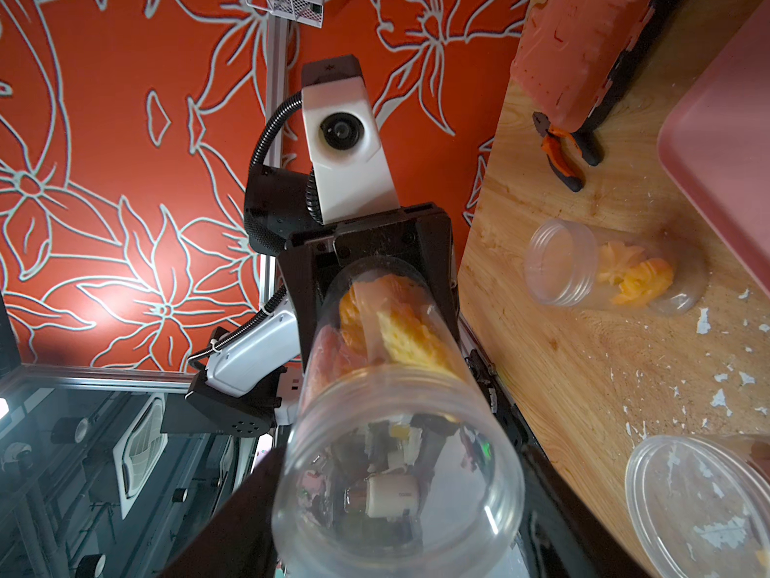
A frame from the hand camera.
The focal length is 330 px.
Going to the jar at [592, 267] and then back again, does the gripper move rightward first, in the camera's view? Return JSON.
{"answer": "yes"}
Is nudging the jar to the right in the camera frame the way to close the gap between it and the gripper? Return JSON.
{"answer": "no"}
